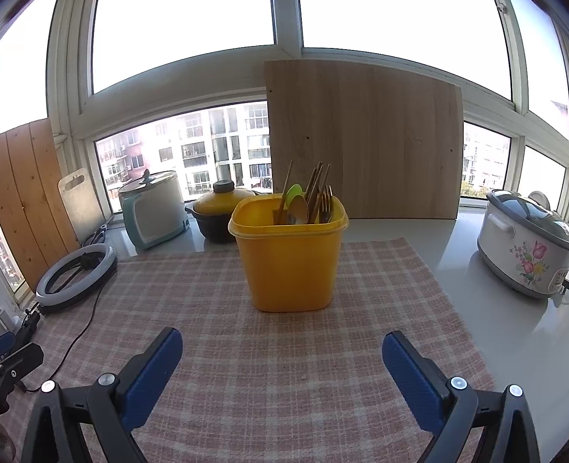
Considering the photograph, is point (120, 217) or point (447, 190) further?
point (120, 217)

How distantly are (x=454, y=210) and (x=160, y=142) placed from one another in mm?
919

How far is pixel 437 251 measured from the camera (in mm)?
465

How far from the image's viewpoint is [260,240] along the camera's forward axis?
0.27 metres

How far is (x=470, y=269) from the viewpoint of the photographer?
15.52 inches

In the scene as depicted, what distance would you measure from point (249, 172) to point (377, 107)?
16.00 inches

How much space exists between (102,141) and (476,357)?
108.1 centimetres

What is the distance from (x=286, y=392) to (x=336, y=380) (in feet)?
0.19

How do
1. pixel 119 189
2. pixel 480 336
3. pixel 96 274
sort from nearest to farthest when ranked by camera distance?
pixel 480 336
pixel 96 274
pixel 119 189

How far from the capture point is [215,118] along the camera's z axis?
2.055 feet

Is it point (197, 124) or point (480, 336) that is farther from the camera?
point (197, 124)

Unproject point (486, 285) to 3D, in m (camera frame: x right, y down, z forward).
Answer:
(0.402, 0.091, 0.345)

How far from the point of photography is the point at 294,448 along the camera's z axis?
16.4 cm

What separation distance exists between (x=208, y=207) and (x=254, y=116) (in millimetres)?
312

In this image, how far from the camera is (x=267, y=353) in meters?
0.28

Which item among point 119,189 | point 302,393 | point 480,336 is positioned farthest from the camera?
point 119,189

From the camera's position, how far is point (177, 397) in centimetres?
21.3

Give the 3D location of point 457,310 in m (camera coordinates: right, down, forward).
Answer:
(0.275, 0.116, 0.296)

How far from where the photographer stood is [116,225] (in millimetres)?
693

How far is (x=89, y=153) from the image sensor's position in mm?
587

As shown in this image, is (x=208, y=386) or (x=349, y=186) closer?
(x=208, y=386)

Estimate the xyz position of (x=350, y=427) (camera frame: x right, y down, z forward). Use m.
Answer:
(0.070, 0.196, 0.179)

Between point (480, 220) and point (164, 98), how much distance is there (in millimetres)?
1018
